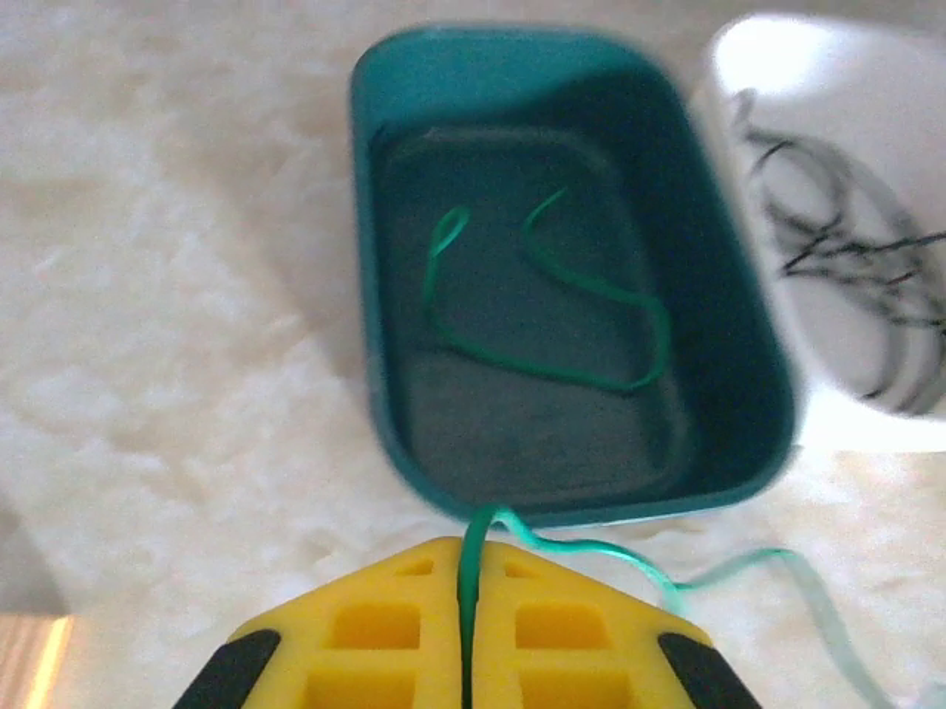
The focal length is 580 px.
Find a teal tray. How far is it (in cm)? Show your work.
Location: (725, 296)
Edge pixels: (362, 286), (744, 257)
Apparent span = sqrt((744 - 362)**2 + (286 - 257)**2) = 383 px
Physical span ~ 16.1 cm
Distance from the camera = focal length * physical span / apparent span = 580 * 16.1 / 383 = 24.4 cm
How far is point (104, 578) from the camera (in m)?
0.222
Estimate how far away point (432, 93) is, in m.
0.307
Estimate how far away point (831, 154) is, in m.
0.369
